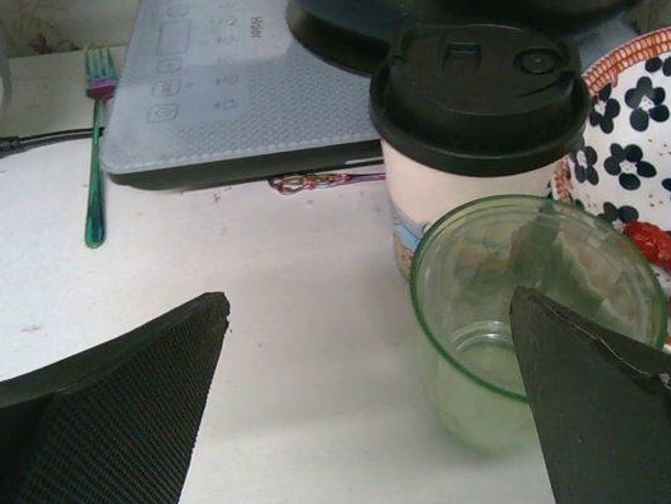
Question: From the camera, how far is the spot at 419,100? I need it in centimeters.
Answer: Roughly 18.3 cm

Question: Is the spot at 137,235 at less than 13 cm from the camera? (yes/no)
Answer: No

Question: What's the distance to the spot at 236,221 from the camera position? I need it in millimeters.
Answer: Roughly 311 mm

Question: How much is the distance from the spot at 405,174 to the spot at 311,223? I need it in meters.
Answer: Roughly 0.103 m

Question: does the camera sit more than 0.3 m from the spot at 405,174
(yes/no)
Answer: No

